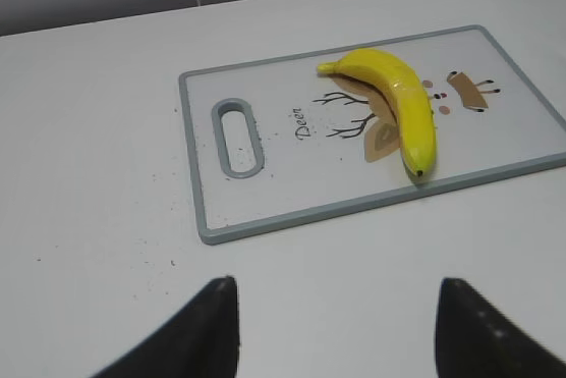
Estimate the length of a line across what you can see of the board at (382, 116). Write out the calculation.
Actual span ≈ 36.2 cm
Endpoints: (189, 160), (531, 83)
Span in the image = √((531 - 189)² + (160 - 83)²) = 351 px
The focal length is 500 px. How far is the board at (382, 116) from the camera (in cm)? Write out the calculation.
Distance = focal length × actual span / span in the image = 500 × 36.2 / 351 = 51.6 cm
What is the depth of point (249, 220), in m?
0.419
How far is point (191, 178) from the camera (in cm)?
44.9
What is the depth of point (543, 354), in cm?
8.5
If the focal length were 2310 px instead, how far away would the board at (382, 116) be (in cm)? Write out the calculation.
Distance = focal length × actual span / span in the image = 2310 × 36.2 / 351 = 238.2 cm
